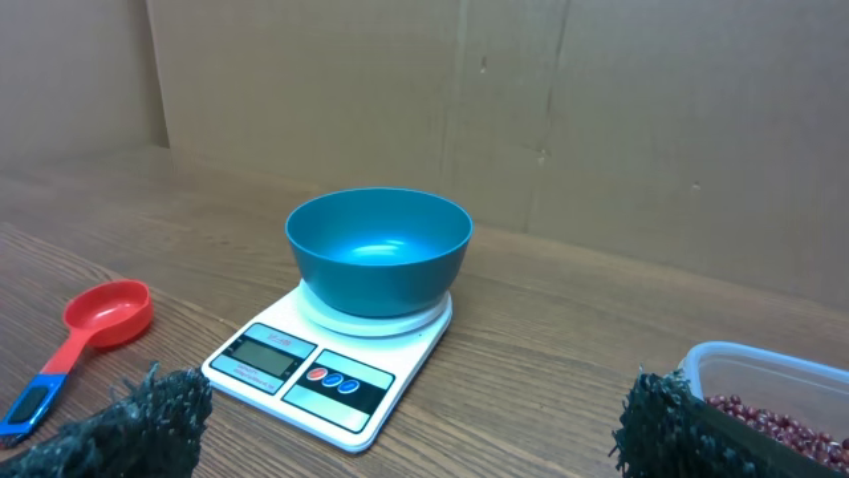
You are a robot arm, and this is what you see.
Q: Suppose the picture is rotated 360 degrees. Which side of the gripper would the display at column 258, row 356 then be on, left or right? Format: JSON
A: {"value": "left"}
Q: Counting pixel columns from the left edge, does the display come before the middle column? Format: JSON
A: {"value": "yes"}
